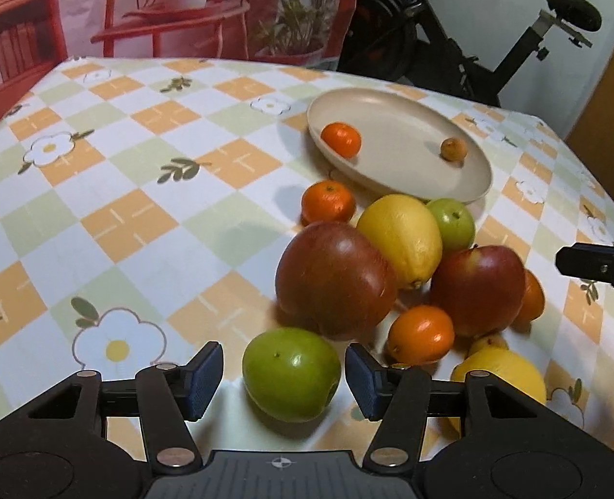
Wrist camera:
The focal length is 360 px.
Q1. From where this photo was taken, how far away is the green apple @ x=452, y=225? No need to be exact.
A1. 246 mm

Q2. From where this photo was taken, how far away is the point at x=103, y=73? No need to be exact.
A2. 392 mm

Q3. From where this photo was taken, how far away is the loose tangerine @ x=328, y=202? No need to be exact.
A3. 250 mm

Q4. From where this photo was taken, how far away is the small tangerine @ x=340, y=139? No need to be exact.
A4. 308 mm

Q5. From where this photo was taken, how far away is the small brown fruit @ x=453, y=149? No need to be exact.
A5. 356 mm

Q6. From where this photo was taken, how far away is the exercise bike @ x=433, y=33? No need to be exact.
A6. 1110 mm

